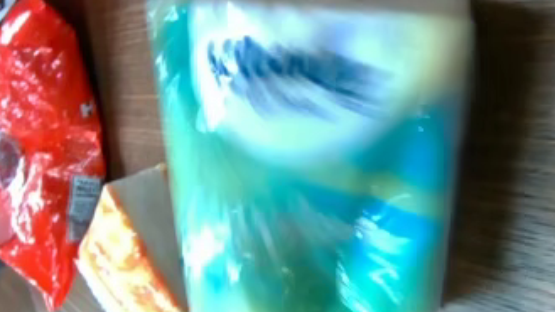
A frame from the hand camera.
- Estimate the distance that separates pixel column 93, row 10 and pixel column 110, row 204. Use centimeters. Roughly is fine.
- The straight-line distance between pixel column 93, row 10 and pixel column 110, row 204 is 8 cm.
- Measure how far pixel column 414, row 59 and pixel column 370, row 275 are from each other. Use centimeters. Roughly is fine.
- From pixel column 414, row 59 to pixel column 370, row 275 it is 4 cm.
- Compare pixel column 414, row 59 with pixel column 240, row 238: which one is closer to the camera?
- Of pixel column 414, row 59 and pixel column 240, row 238, the lower depth value goes to pixel column 414, row 59.
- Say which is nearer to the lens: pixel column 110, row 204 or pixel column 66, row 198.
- Of pixel column 110, row 204 and pixel column 66, row 198, the lower depth value goes to pixel column 110, row 204.
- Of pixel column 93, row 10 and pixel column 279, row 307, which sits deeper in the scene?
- Checking pixel column 93, row 10 against pixel column 279, row 307, the farther from the camera turns out to be pixel column 93, row 10.
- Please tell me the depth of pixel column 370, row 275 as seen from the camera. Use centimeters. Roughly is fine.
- Pixel column 370, row 275 lies at roughly 10 cm from the camera.
